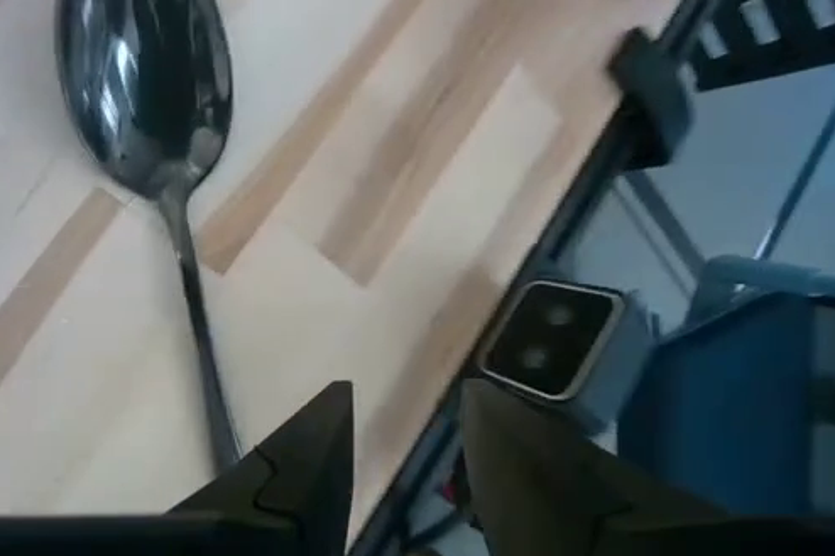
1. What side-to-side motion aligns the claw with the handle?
left: 5.7 cm
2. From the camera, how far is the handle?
17.6 cm
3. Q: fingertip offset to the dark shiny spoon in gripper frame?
left: 6.5 cm, up: 7.0 cm, forward: 5.2 cm
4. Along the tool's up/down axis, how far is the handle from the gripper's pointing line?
down: 3.9 cm
